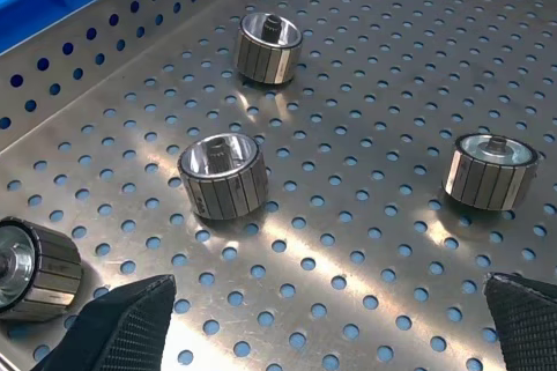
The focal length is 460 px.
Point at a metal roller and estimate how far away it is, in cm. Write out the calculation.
Location: (23, 266)
Edge pixels: (10, 319), (34, 225)
Apparent size = √((34 − 10)² + (319 − 225)²) = 97 px
Real size ≈ 4.0 cm
Depth = focal length × real size ÷ apparent size = 460 × 4.0 ÷ 97 = 19.0 cm
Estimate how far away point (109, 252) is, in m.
0.22
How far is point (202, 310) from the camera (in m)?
0.20
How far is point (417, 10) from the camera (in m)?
0.34
